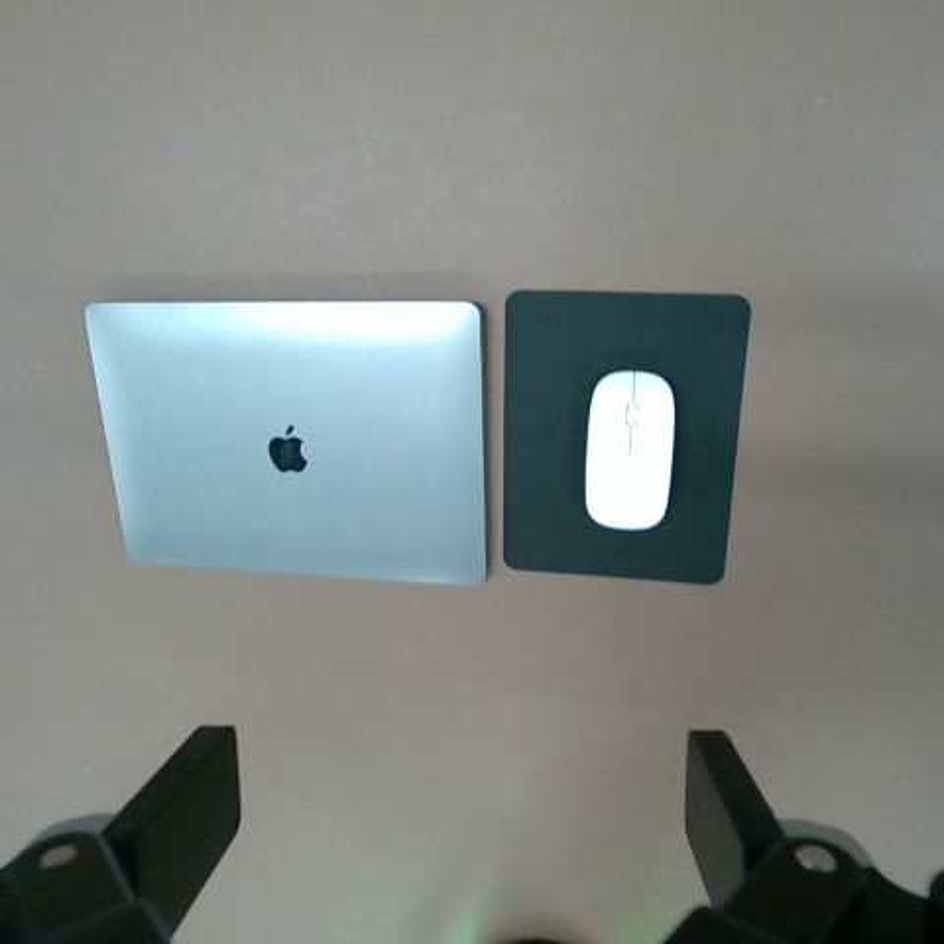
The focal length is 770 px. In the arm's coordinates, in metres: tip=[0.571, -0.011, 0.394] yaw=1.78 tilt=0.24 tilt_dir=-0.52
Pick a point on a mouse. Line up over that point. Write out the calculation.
Mouse: pixel (632, 449)
Going straight down, the gripper lands at: (585, 420)
Offset right in the picture ≈ 0.033 m
Offset up in the picture ≈ -0.017 m
Picture right, in the arm's axes = (cos(yaw), sin(yaw)) = (cos(1.78), sin(1.78)) = (-0.208, 0.978)
Picture up, in the arm's axes = (-sin(yaw), cos(yaw)) = (-0.978, -0.208)
Move = offset right × picture right + offset up × picture up = 0.033 × (-0.208, 0.978) + (-0.017) × (-0.978, -0.208) = (0.010, 0.036) m
Target = tip + move = (0.571, -0.011) + (0.010, 0.036) = (0.581, 0.025) m
Distance to move = √(0.010² + 0.036²) = 0.037 m
Lined up before moving (within 0.02 m)? 0.037 ≥ 0.02, so no
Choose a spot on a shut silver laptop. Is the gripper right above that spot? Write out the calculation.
Shut silver laptop: pixel (290, 443)
Going straight down, the gripper lands at: (585, 420)
Offset right in the picture ≈ -0.221 m
Offset up in the picture ≈ -0.017 m
Picture right, in the arm's axes = (cos(yaw), sin(yaw)) = (cos(1.78), sin(1.78)) = (-0.208, 0.978)
Picture up, in the arm's axes = (-sin(yaw), cos(yaw)) = (-0.978, -0.208)
Move = offset right × picture right + offset up × picture up = -0.221 × (-0.208, 0.978) + (-0.017) × (-0.978, -0.208) = (0.063, -0.213) m
Target = tip + move = (0.571, -0.011) + (0.063, -0.213) = (0.634, -0.224) m
Distance to move = √(0.063² + (-0.213)²) = 0.222 m
Lined up (within 0.02 m)? 0.222 ≥ 0.02, so no
